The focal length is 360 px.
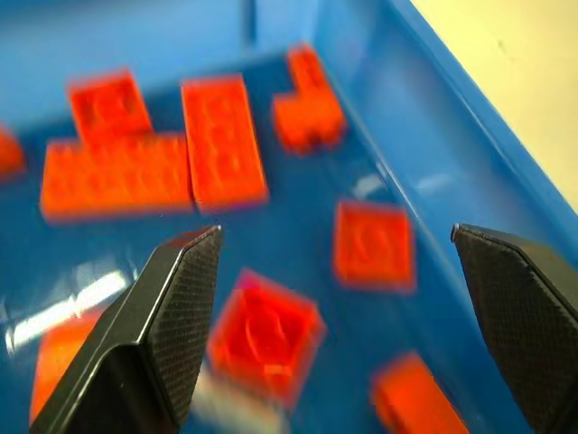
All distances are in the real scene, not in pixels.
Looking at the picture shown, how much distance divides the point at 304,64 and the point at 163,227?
12.0 cm

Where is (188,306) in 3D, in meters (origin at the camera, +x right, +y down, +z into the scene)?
(-0.020, 0.019, 0.073)

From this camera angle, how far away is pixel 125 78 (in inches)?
7.09

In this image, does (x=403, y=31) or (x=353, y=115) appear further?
(x=353, y=115)

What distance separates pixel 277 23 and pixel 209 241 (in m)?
0.162

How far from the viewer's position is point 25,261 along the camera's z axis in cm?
15.6

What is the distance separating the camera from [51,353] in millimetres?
125

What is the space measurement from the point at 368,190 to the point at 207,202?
8.1 centimetres

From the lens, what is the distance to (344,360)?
0.473 feet

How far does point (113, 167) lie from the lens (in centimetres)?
16.4

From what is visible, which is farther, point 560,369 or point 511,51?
point 511,51

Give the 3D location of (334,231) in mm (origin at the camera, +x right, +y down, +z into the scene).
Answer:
(24, 7, 170)

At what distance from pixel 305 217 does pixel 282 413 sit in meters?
0.084

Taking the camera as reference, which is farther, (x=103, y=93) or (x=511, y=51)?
(x=511, y=51)

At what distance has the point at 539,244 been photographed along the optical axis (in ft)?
0.245

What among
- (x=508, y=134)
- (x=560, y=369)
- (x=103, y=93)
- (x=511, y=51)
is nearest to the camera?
(x=560, y=369)

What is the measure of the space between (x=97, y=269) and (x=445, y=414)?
0.151 meters

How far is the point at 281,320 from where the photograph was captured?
0.138m

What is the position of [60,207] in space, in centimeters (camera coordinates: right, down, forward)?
(-10.0, -0.4, 15.7)

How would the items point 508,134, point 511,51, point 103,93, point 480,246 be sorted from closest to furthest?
point 480,246
point 508,134
point 103,93
point 511,51

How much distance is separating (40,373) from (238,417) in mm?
71

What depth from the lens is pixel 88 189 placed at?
6.30 inches

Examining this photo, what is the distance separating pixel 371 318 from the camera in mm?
154
